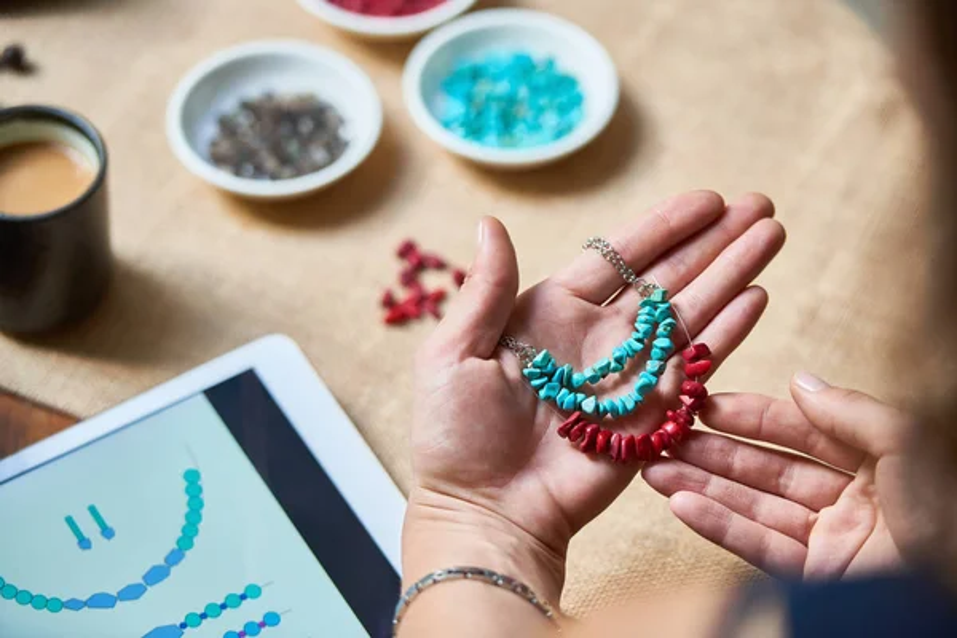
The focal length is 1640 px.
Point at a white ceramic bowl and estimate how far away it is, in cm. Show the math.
Location: (259, 80)
Edges: (166, 115), (380, 101)
Size in pixels = √((380 − 166)² + (115 − 101)²) = 214 px
True size ≈ 9.9 cm
Depth = focal length × true size / size in pixels = 1640 × 9.9 / 214 = 75.9 cm
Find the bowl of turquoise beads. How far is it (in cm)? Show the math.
Location: (511, 88)
Edges: (404, 85), (619, 90)
Size in pixels = √((619 − 404)² + (90 − 85)²) = 215 px
True size ≈ 10.1 cm
Depth = focal length × true size / size in pixels = 1640 × 10.1 / 215 = 77.0 cm
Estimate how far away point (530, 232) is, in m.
0.73
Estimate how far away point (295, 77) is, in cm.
77.4
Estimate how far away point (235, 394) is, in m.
0.66
